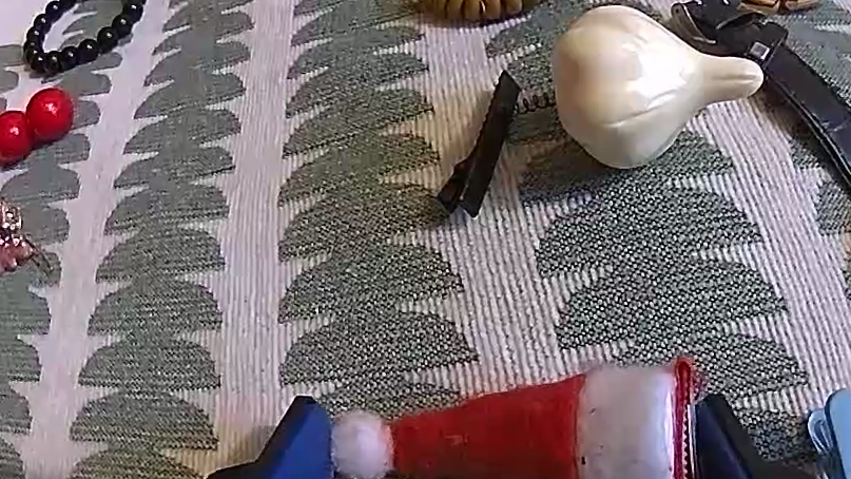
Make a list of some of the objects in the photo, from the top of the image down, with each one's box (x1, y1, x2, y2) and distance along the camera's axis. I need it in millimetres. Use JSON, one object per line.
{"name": "white garlic bulb", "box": [552, 4, 763, 169], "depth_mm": 118}
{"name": "black hair clip", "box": [437, 71, 520, 216], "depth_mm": 143}

